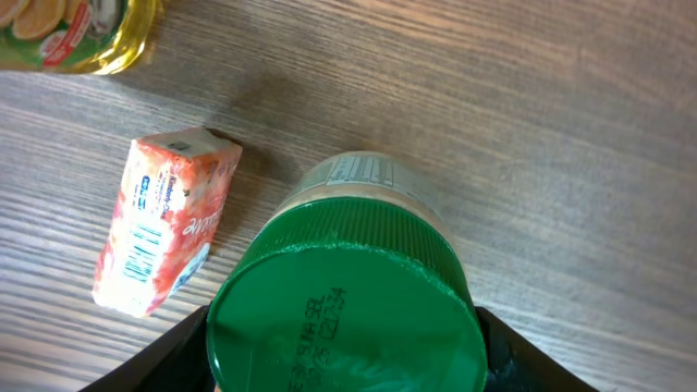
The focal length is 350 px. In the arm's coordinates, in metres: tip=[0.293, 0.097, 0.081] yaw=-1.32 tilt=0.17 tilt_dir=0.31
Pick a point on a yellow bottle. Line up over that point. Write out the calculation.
Yellow bottle: pixel (63, 36)
Where the gripper would land: (344, 324)
Error right in the picture ≈ -0.101 m
Error up in the picture ≈ 0.081 m
Picture right, in the arm's axes = (cos(yaw), sin(yaw)) = (cos(-1.32), sin(-1.32)) = (0.248, -0.969)
Picture up, in the arm's axes = (-sin(yaw), cos(yaw)) = (0.969, 0.248)
Move = error right × picture right + error up × picture up = -0.101 × (0.248, -0.969) + 0.081 × (0.969, 0.248) = (0.053, 0.118) m
Goal = tip + move = (0.293, 0.097) + (0.053, 0.118) = (0.346, 0.215) m
Distance to move = √(0.053² + 0.118²) = 0.129 m
Lined up already (within 0.02 m)? 0.129 ≥ 0.02, so no
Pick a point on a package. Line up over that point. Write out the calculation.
Package: pixel (182, 162)
Where the gripper would land: (344, 324)
Error right in the picture ≈ -0.060 m
Error up in the picture ≈ 0.037 m
Picture right, in the arm's axes = (cos(yaw), sin(yaw)) = (cos(-1.32), sin(-1.32)) = (0.248, -0.969)
Picture up, in the arm's axes = (-sin(yaw), cos(yaw)) = (0.969, 0.248)
Move = error right × picture right + error up × picture up = -0.060 × (0.248, -0.969) + 0.037 × (0.969, 0.248) = (0.021, 0.067) m
Goal = tip + move = (0.293, 0.097) + (0.021, 0.067) = (0.314, 0.164) m
Distance to move = √(0.021² + 0.067²) = 0.070 m
Lined up already (within 0.02 m)? 0.070 ≥ 0.02, so no
